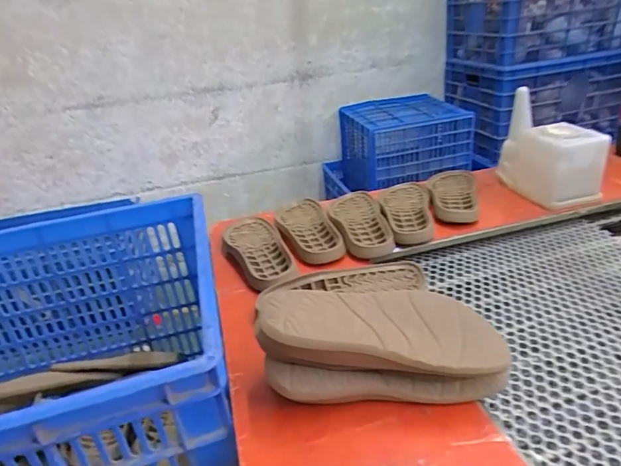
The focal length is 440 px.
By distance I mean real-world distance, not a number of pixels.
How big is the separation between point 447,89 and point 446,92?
0.023 m

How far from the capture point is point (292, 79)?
1.930 meters

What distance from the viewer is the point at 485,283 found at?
2.233ft

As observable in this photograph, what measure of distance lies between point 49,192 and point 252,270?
156.1 cm

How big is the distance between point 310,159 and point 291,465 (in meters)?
1.782

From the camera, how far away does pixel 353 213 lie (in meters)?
0.822

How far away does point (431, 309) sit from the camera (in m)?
0.434

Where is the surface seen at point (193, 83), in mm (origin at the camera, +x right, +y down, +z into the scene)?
(-483, -615, 1797)

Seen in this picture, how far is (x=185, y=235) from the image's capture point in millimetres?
789

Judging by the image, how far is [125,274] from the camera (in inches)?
31.10

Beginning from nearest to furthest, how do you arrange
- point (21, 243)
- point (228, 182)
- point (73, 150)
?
point (21, 243) < point (73, 150) < point (228, 182)

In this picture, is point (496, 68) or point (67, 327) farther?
point (496, 68)

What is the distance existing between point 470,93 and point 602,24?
589 millimetres

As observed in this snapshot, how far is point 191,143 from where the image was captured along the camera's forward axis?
195.6 cm

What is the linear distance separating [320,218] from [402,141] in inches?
47.06

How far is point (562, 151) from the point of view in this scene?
740 millimetres

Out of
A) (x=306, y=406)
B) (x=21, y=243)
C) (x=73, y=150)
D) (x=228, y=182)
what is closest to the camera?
(x=306, y=406)

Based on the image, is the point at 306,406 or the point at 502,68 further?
the point at 502,68

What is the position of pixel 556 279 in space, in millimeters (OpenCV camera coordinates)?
(383, 73, 676)

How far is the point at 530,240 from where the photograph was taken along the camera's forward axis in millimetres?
746

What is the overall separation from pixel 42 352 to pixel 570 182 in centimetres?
100.2

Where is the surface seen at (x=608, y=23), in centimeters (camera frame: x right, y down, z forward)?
(131.2, -92.3, 192.0)
